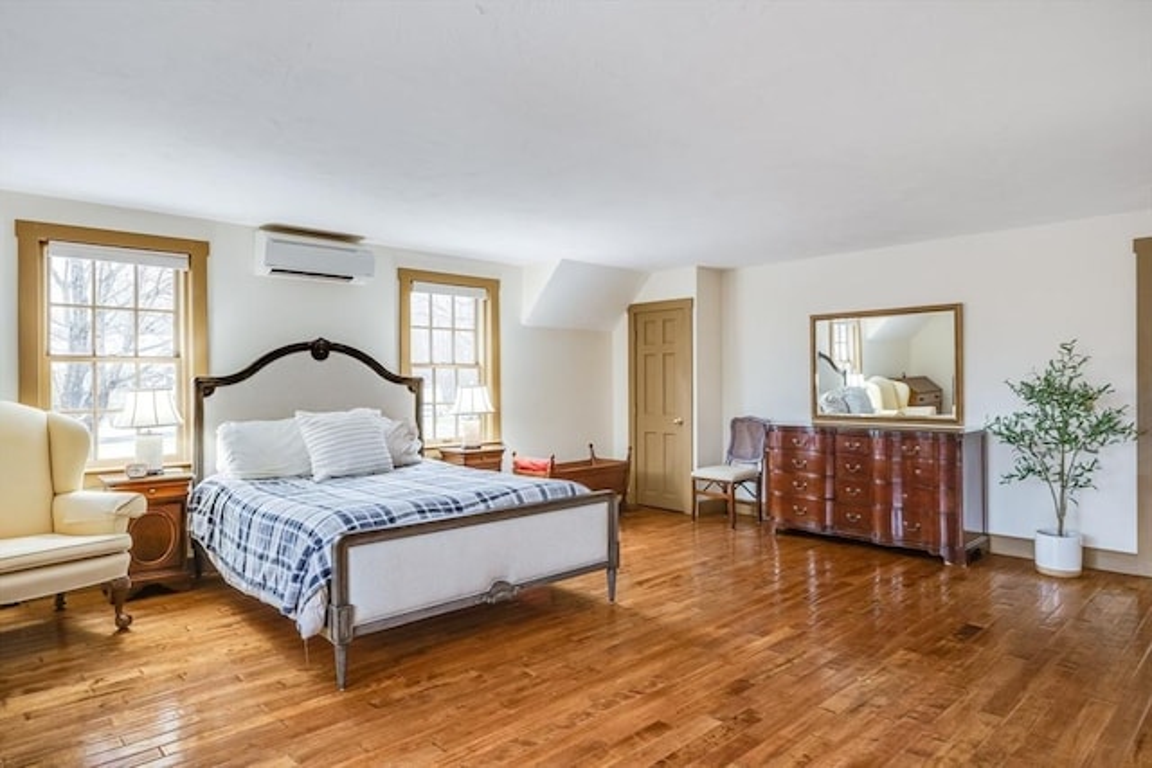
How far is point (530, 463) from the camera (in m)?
5.898
